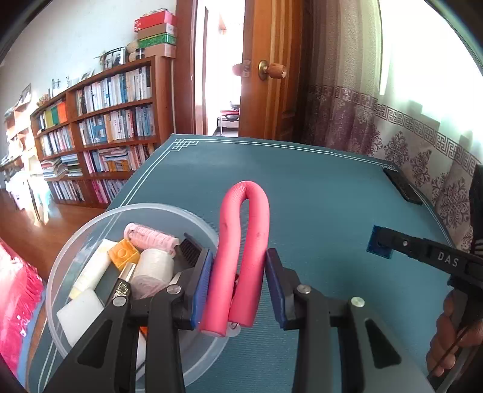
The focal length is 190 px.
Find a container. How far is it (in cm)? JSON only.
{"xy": [200, 349], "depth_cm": 11.2}
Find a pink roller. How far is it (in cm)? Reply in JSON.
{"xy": [219, 311], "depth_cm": 9.1}
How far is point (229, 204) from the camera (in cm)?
13.5
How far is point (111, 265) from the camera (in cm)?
18.1
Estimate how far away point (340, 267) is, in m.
0.199
